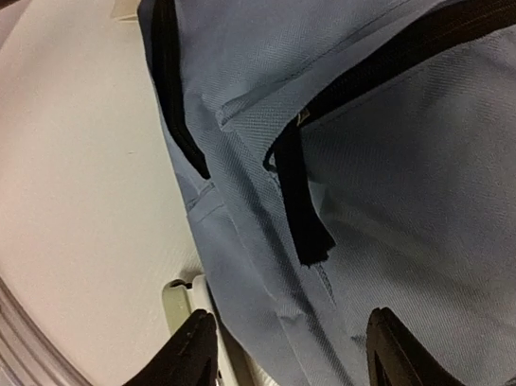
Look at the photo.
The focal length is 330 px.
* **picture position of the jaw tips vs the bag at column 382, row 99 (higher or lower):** lower
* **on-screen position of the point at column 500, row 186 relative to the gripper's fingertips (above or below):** above
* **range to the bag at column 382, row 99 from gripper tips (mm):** 92
